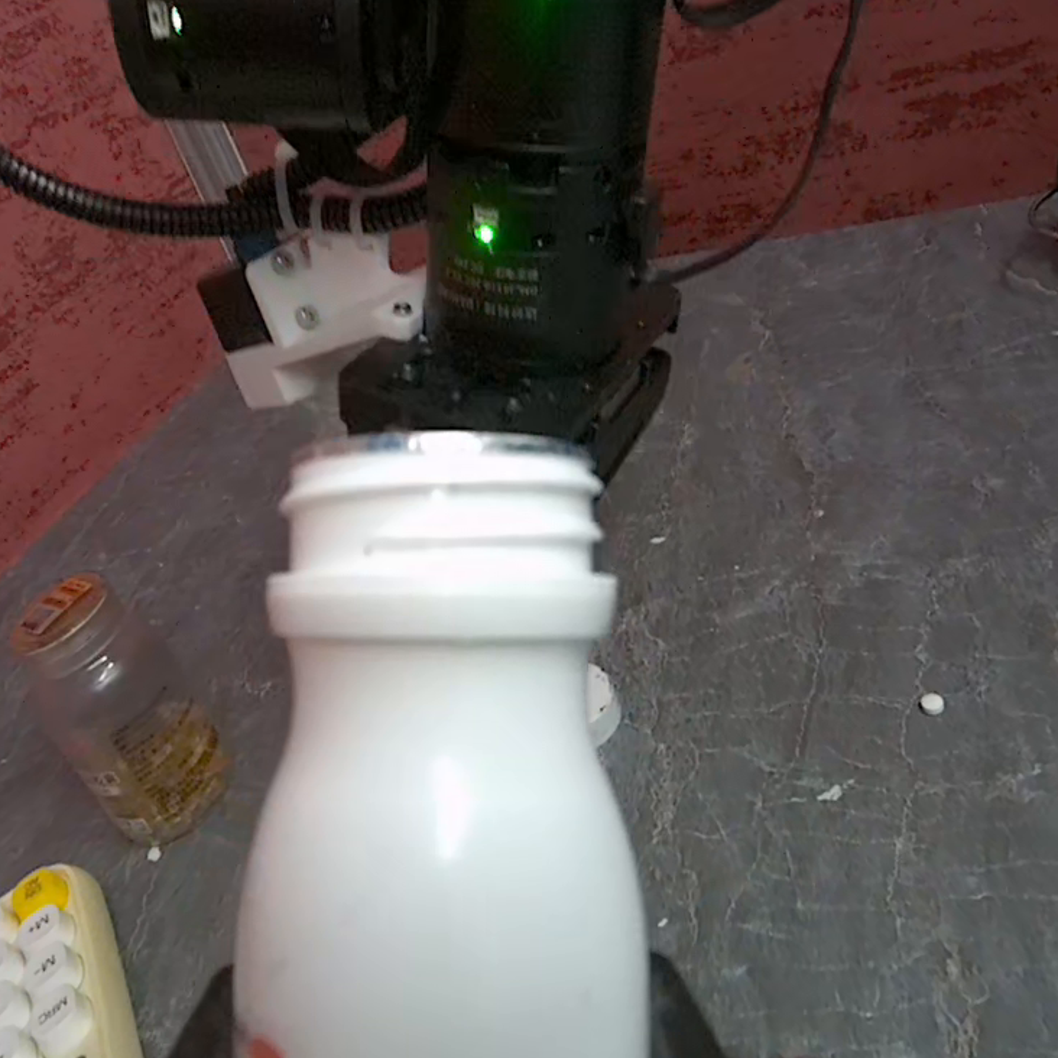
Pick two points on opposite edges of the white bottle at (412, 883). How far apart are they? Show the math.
Actual size ≈ 3.0 cm
Endpoints: (244, 883), (638, 883)
Size in the image = 638 - 244 = 394 px
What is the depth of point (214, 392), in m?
0.75
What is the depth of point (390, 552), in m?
0.07
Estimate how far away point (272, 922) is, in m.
0.07
